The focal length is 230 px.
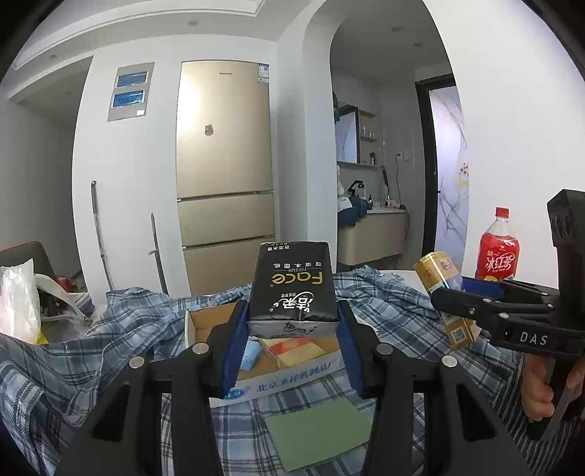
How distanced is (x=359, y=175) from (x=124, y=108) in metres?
2.174

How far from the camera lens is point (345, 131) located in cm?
202.4

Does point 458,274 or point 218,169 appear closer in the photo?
point 458,274

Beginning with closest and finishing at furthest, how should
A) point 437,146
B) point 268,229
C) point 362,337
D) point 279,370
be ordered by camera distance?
point 362,337 < point 279,370 < point 268,229 < point 437,146

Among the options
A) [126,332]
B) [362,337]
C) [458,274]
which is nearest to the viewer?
[362,337]

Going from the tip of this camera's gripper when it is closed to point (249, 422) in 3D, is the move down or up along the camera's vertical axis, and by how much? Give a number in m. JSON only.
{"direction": "down", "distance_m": 0.148}

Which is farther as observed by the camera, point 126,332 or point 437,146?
point 437,146

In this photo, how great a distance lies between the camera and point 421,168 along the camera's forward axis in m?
1.800

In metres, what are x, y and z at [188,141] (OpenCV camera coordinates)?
(-0.527, -0.534, 0.961)

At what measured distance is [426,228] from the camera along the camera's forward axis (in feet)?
6.152

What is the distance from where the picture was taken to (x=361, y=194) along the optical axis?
2.030 metres

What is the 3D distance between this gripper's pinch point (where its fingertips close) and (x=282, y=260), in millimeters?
28

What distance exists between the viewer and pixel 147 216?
4.432 ft

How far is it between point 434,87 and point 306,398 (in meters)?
2.442

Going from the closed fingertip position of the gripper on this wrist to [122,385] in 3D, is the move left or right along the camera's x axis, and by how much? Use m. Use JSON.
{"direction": "left", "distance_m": 0.055}

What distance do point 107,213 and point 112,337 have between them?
4.819ft

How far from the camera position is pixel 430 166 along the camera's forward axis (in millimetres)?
1708

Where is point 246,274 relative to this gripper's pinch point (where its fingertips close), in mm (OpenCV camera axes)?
(-260, 120, 1113)

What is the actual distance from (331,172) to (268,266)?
56.56 inches

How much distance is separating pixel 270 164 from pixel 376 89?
6.200ft

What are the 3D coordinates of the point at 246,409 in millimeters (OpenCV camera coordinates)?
(-50, 177, 196)

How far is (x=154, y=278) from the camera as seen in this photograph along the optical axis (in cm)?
144.5

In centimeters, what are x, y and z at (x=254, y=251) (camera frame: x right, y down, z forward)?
(-21.2, 2.3, 123.7)

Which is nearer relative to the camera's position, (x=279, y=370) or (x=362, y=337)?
(x=362, y=337)

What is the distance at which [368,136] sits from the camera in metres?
1.995

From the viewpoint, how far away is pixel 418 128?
67.35 inches

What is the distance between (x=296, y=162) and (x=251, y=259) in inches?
28.83
